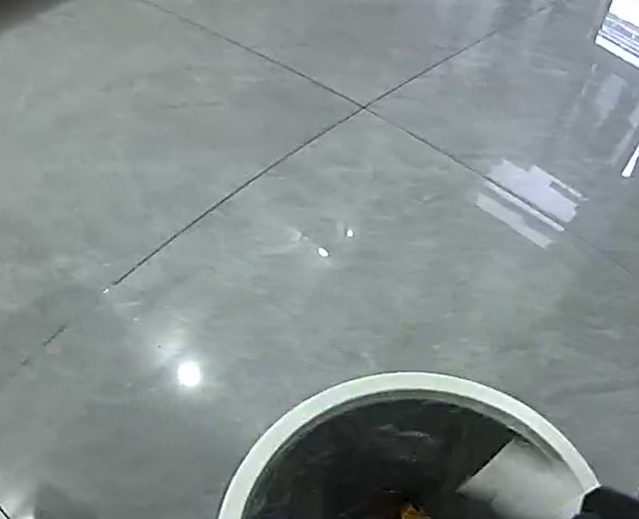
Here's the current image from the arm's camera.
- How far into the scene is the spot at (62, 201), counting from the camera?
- 0.849 metres.
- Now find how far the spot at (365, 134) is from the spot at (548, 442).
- 0.707 metres.
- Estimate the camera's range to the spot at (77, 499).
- 0.574 metres.
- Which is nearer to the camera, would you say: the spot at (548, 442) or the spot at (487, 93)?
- The spot at (548, 442).
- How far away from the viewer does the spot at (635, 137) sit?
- 1.095 metres.
